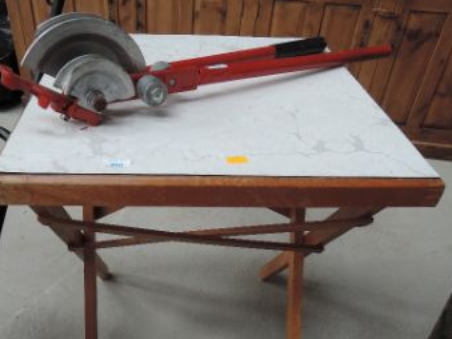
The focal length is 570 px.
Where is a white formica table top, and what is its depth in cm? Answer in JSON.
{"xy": [226, 127], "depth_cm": 86.5}
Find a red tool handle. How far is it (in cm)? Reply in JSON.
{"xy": [260, 68], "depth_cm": 98.3}
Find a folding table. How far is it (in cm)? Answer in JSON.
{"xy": [215, 171], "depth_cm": 76.3}
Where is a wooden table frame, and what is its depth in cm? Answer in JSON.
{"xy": [207, 192], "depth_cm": 75.1}
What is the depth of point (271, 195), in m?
0.755
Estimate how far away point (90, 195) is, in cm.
74.1
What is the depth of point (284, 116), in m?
0.900
